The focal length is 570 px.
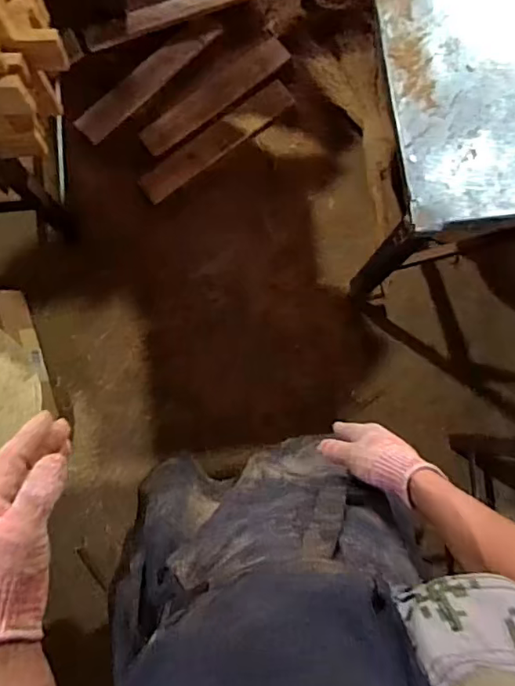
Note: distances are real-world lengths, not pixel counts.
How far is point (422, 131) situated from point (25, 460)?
745 millimetres

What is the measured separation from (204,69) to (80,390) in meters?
0.927

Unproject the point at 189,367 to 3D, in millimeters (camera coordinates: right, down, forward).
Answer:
(-178, 63, 1489)

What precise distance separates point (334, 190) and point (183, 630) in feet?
4.163

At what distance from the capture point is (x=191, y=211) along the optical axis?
1.548 meters

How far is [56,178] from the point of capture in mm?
1486

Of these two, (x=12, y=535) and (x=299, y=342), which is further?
(x=299, y=342)

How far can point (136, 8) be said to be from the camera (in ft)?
4.973

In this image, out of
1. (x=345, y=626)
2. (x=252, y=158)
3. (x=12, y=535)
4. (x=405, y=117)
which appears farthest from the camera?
(x=252, y=158)

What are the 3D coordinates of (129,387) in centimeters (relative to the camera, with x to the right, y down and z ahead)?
(-32.7, 11.4, 146.6)

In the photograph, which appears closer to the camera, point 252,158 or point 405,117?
point 405,117

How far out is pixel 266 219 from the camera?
1539 mm

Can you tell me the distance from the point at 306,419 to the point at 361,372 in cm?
18.9

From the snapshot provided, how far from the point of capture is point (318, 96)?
1.510 m

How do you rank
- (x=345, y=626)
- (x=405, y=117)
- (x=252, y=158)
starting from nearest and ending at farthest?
(x=345, y=626), (x=405, y=117), (x=252, y=158)

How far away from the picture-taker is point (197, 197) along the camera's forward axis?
154.8 cm

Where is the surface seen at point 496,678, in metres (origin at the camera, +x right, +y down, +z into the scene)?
(0.114, 0.160, 0.270)

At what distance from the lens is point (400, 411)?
5.046 feet

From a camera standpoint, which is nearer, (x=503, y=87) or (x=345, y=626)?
(x=345, y=626)

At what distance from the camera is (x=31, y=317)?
146.4 centimetres

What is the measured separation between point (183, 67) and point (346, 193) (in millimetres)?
571

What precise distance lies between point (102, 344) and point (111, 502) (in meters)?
0.399

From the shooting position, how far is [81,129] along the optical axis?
1.481m
